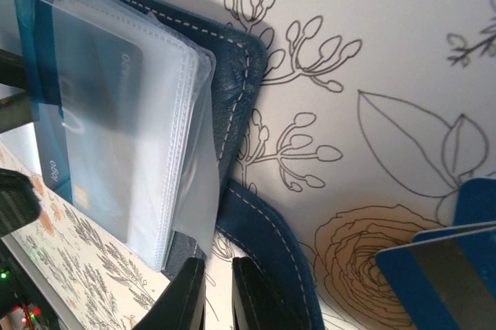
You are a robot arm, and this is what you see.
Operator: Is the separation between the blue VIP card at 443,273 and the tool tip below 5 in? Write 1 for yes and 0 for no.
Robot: 1
